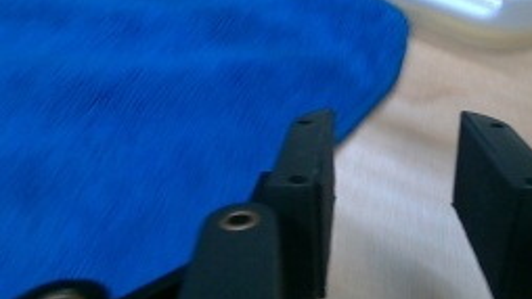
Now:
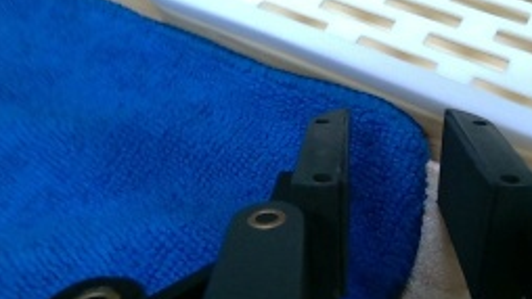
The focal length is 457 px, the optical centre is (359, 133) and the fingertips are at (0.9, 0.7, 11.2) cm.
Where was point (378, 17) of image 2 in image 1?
out of view
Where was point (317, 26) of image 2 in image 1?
out of view
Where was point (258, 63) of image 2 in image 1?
out of view
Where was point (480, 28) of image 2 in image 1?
out of view
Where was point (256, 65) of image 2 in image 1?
out of view
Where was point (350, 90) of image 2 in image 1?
out of view
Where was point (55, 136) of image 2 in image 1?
[180, 15]
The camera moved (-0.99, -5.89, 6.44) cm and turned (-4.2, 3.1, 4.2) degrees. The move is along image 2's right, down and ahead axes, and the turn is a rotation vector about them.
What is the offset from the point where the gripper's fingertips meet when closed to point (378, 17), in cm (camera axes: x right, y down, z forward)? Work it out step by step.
Match in image 1: out of view, so can't triangulate
Depth by eye ≈ 12.5 cm
Right of the camera = (x − centre x) × depth ÷ focal length = (378 − 359) × 12.5 ÷ 457 = 0.5 cm
Down from the camera = (y − centre y) × depth ÷ focal length = (17 − 133) × 12.5 ÷ 457 = -3.2 cm
From the fingertips = (right, down, depth) − fingertips = (0.5, -3.2, 12.5) − (0.9, 0.7, 11.2) = (-0.4, -3.9, 1.3) cm
Between the fingers? no
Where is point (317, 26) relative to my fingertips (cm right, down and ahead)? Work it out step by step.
Match in image 1: out of view, so can't triangulate
Depth by eye ≈ 12.5 cm
Right of the camera = (x − centre x) × depth ÷ focal length = (317 − 359) × 12.5 ÷ 457 = -1.1 cm
Down from the camera = (y − centre y) × depth ÷ focal length = (26 − 133) × 12.5 ÷ 457 = -2.9 cm
From the fingertips = (right, down, depth) − fingertips = (-1.1, -2.9, 12.5) − (0.9, 0.7, 11.2) = (-2.0, -3.6, 1.3) cm
Between the fingers? no
